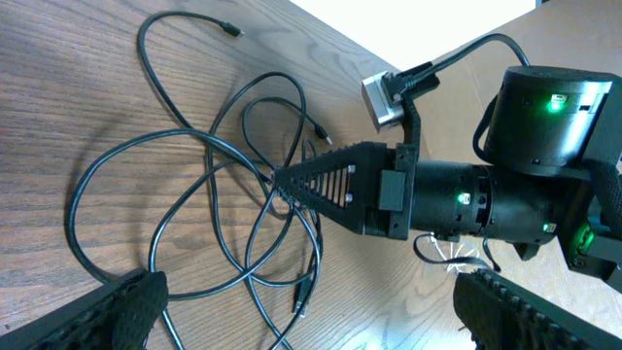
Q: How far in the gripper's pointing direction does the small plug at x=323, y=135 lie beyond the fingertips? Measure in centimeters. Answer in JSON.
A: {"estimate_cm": 37.9}
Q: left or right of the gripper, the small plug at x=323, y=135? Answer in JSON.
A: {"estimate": "right"}
